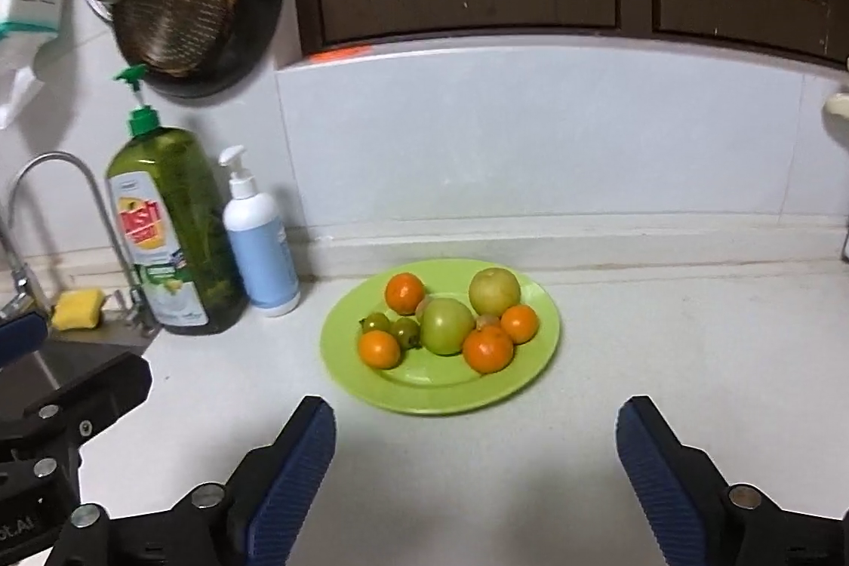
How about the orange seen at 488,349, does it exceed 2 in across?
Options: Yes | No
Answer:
No
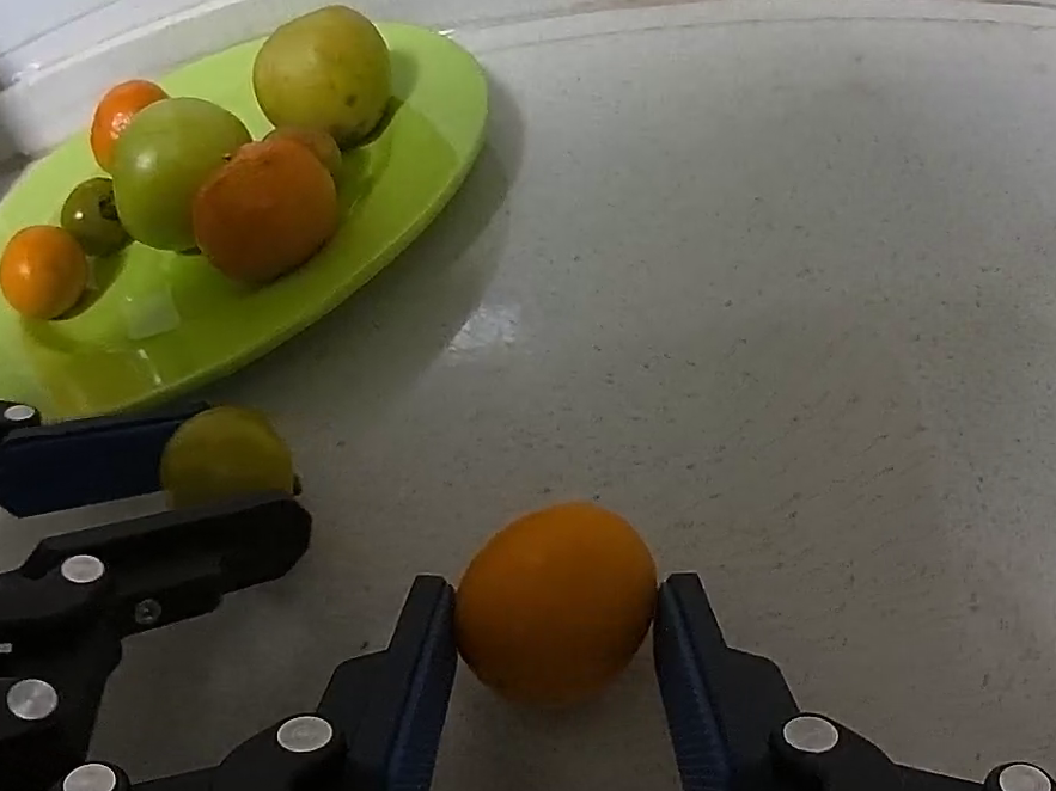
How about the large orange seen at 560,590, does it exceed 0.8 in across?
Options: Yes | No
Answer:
Yes
